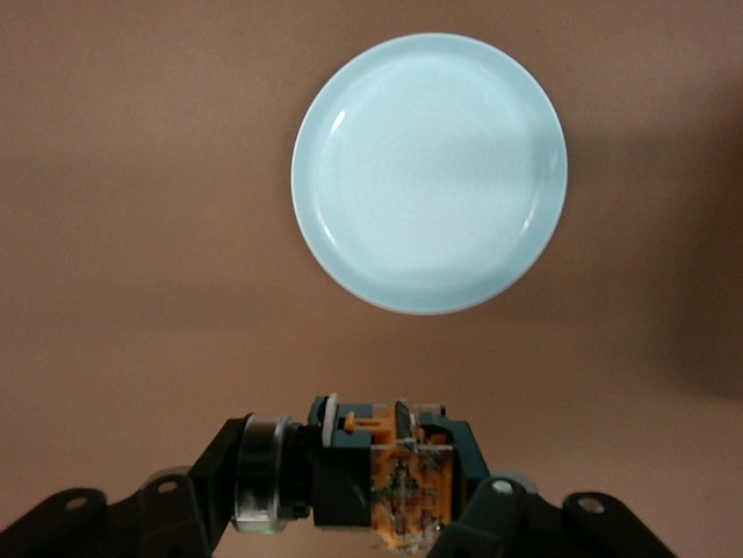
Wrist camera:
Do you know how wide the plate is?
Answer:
about 7.3 inches
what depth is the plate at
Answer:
about 12.3 inches
